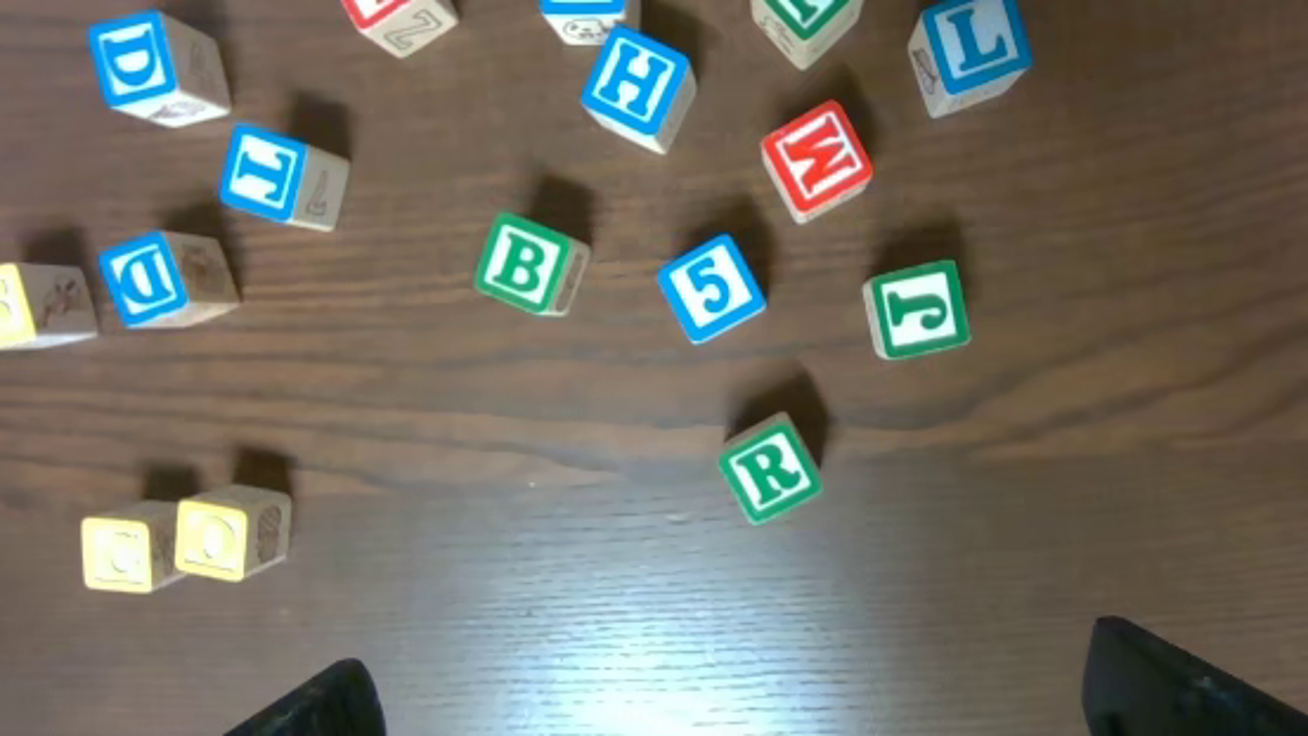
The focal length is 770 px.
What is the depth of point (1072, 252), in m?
0.293
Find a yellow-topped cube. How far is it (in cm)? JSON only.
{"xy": [232, 519], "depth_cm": 30.6}
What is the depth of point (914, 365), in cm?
30.4
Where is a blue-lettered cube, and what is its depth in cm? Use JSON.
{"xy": [637, 95], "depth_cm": 27.0}
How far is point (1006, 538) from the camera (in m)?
0.309
